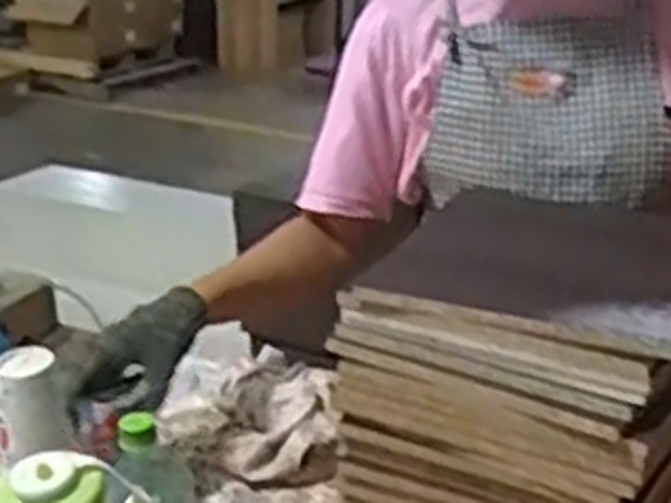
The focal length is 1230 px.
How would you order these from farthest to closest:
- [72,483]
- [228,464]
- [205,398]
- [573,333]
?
1. [205,398]
2. [228,464]
3. [573,333]
4. [72,483]

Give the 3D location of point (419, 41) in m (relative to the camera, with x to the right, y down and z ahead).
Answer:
(0.091, -0.228, 1.334)

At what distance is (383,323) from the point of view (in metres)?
1.083

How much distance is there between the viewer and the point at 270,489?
1.269m

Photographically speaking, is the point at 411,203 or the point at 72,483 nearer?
the point at 72,483

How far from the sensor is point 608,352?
3.217ft

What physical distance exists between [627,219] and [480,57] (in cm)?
23.9

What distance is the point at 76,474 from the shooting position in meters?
0.796

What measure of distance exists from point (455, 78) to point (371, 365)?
1.180ft

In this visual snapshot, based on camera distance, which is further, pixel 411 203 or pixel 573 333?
pixel 411 203

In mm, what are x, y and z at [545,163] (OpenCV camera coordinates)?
(220, -92, 1287)

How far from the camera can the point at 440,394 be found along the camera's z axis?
1082 mm

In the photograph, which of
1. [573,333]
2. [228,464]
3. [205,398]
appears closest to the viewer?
[573,333]

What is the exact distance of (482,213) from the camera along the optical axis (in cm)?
129.4

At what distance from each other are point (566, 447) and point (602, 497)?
4.9 cm

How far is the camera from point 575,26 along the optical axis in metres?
1.308

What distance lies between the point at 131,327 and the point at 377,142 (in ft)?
1.169

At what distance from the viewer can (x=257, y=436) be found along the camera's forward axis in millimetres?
1308

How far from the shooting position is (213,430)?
4.461 ft

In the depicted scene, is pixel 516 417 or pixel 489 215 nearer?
pixel 516 417

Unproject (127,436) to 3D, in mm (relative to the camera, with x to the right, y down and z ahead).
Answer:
(-171, 152, 1001)

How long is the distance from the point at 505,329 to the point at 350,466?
22.0 cm

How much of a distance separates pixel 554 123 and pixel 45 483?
0.697 metres
